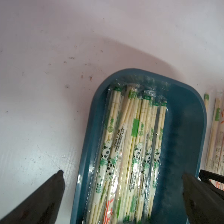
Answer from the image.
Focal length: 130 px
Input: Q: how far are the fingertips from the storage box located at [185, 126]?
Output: Roughly 14 centimetres
